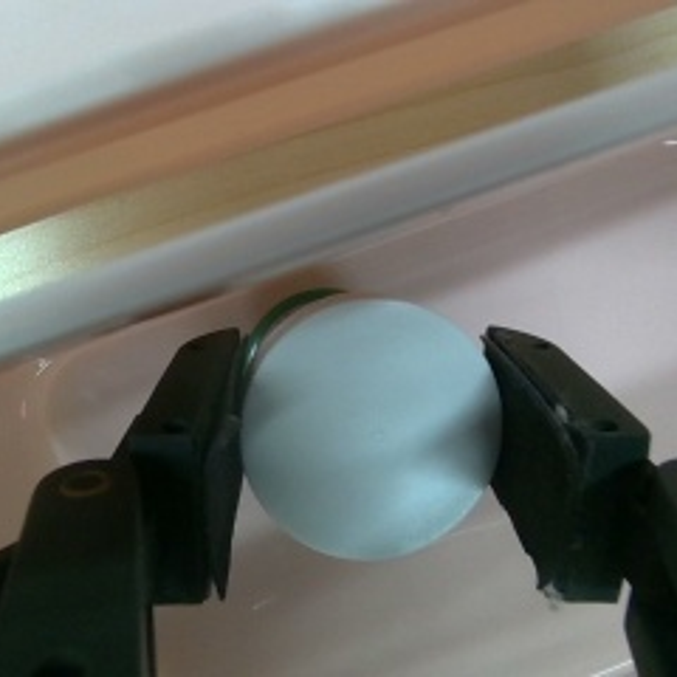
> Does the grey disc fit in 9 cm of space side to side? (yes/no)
Yes.
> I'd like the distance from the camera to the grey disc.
9.1 cm.
